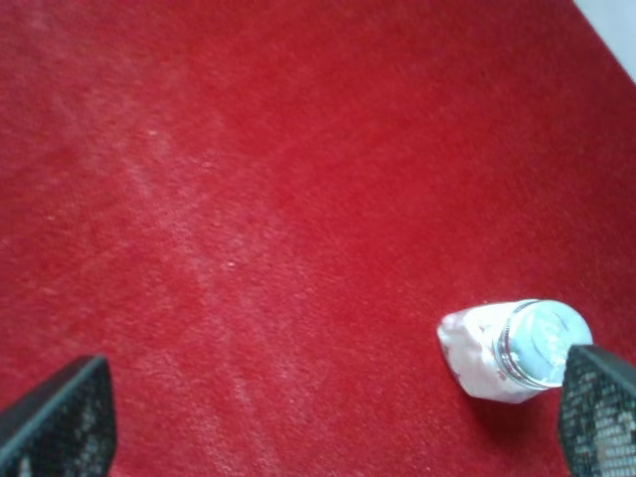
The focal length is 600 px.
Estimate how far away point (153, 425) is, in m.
0.280
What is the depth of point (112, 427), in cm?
11.8
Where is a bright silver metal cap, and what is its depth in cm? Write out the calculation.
Pixel: (540, 333)
Edges: (514, 380), (568, 306)
Size in the image = sqrt((568 - 514)^2 + (380 - 306)^2) = 92 px
Actual size: about 3.3 cm
Depth = focal length * actual size / size in the image = 600 * 3.3 / 92 = 21.5 cm
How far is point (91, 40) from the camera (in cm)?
31.8
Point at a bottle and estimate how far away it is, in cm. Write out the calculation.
Pixel: (504, 350)
Edges: (505, 302), (532, 396)
Size in the image = sqrt((532 - 505)^2 + (396 - 302)^2) = 98 px
Actual size: about 3.7 cm
Depth = focal length * actual size / size in the image = 600 * 3.7 / 98 = 22.7 cm
